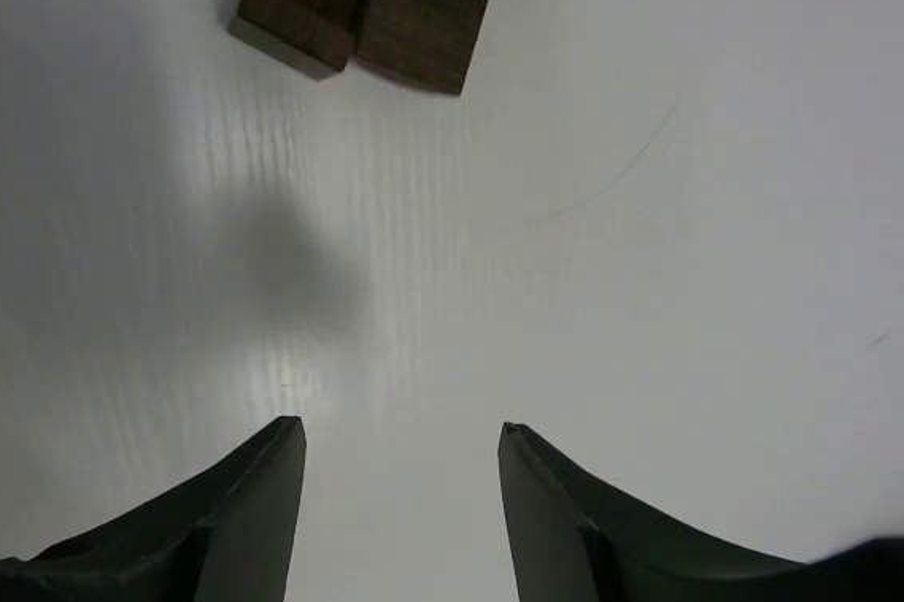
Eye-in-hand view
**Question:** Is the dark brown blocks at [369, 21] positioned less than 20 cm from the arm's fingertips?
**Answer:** Yep

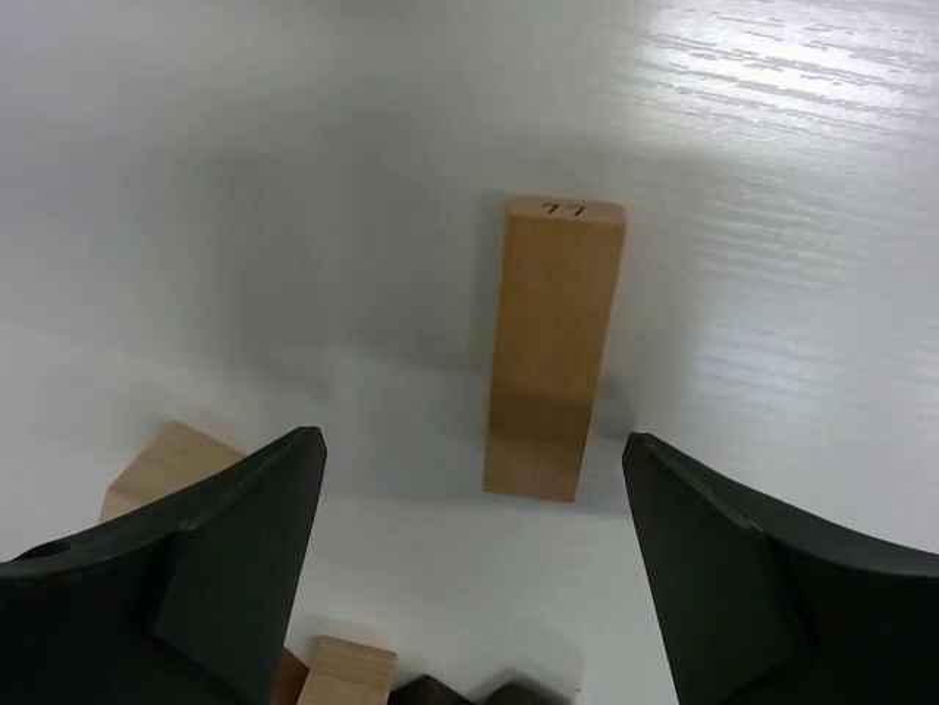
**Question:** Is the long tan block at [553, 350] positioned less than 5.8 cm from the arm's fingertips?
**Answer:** Yep

